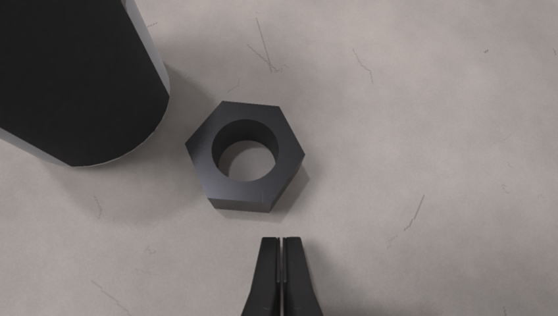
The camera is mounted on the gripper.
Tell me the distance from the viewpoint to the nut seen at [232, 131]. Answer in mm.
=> Roughly 121 millimetres from the viewpoint.
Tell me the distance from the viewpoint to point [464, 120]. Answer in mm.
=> Roughly 145 millimetres from the viewpoint.
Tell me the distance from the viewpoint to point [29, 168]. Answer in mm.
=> Roughly 123 millimetres from the viewpoint.
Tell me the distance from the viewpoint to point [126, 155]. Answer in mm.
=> Roughly 128 millimetres from the viewpoint.
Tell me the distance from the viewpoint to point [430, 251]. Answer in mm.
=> Roughly 123 millimetres from the viewpoint.
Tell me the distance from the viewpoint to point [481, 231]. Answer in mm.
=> Roughly 127 millimetres from the viewpoint.
